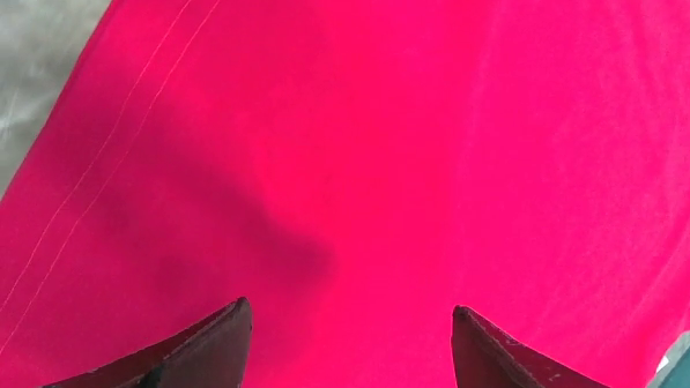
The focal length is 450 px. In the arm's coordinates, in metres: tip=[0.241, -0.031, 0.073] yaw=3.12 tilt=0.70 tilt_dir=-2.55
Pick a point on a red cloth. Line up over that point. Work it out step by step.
Red cloth: at (363, 157)
Going straight down, the gripper lands at: (269, 238)
Gap right in the picture: about 0.048 m
Gap up in the picture: about 0.029 m
Picture right, in the arm's axes = (cos(yaw), sin(yaw)) = (cos(3.12), sin(3.12)) = (-1.000, 0.022)
Picture up, in the arm's axes = (-sin(yaw), cos(yaw)) = (-0.022, -1.000)
Move = gap right * picture right + gap up * picture up = 0.048 * (-1.000, 0.022) + 0.029 * (-0.022, -1.000) = (-0.049, -0.028) m
New position = tip + move = (0.241, -0.031) + (-0.049, -0.028) = (0.192, -0.059) m
Distance to move = sqrt((-0.049)^2 + (-0.028)^2) = 0.056 m
Lined up before the move (within 0.02 m)? 0.056 >= 0.02, so no
